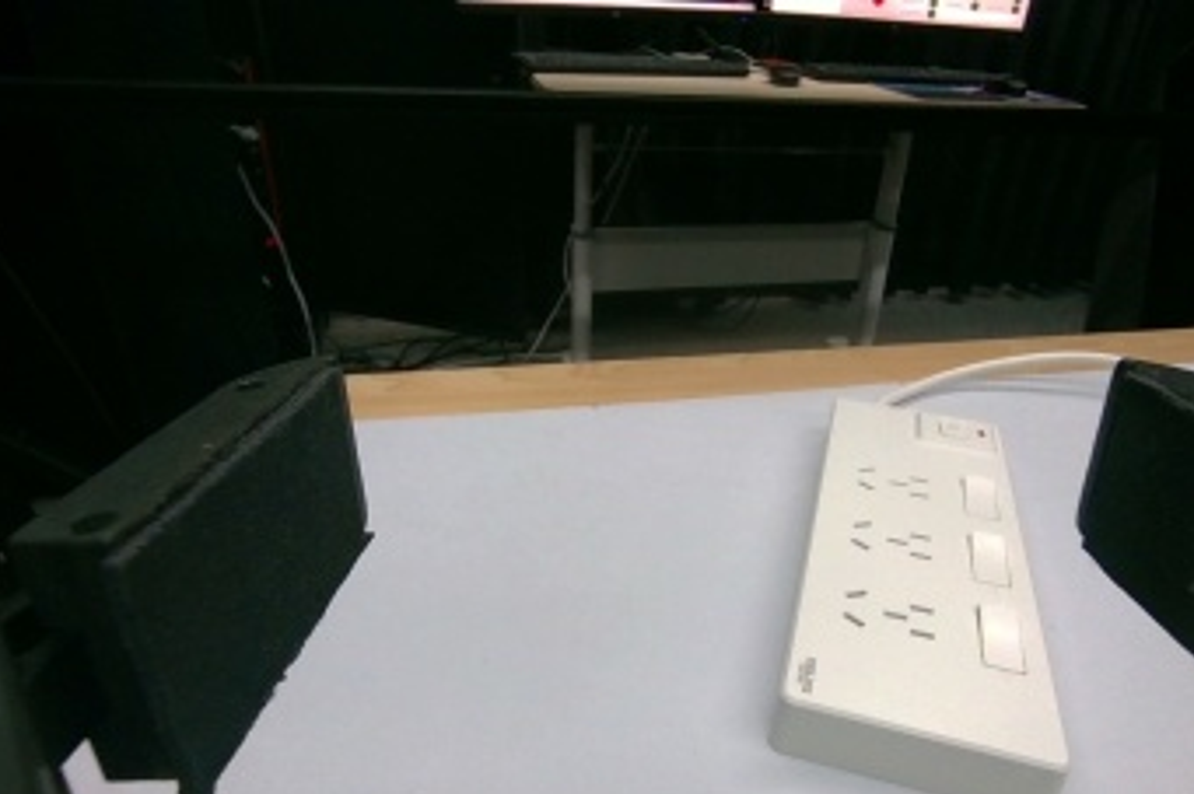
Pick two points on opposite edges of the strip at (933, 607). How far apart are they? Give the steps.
True size ~ 8.5 cm
Edge pixels: (799, 582), (1036, 627)
Size in the image = sqrt((1036 - 799)**2 + (627 - 582)**2) = 241 px
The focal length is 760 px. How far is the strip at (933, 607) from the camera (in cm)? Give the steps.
Depth = focal length * true size / size in the image = 760 * 8.5 / 241 = 26.8 cm
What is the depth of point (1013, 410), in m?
0.471
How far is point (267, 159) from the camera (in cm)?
176.5
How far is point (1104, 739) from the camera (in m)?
0.258
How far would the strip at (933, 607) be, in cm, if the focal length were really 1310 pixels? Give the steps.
Depth = focal length * true size / size in the image = 1310 * 8.5 / 241 = 46.2 cm
